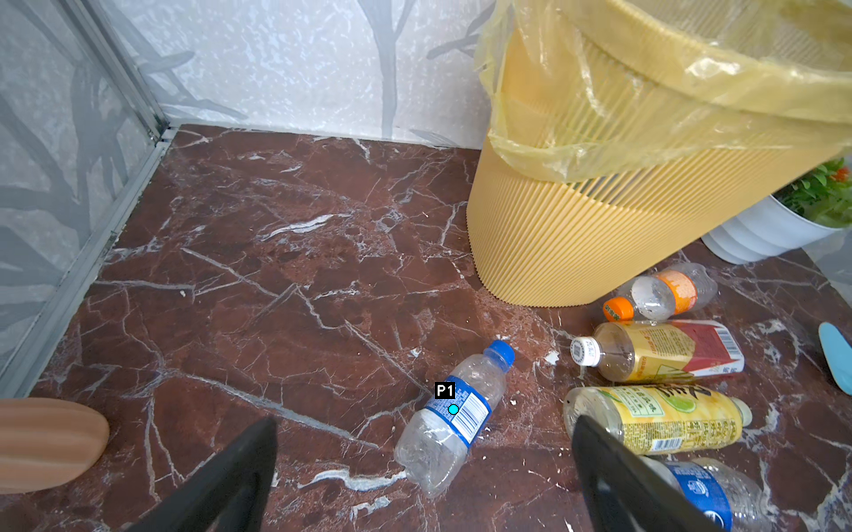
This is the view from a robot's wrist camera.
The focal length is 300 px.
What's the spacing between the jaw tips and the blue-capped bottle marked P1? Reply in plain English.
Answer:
The fingertips are 19.8 centimeters from the blue-capped bottle marked P1.
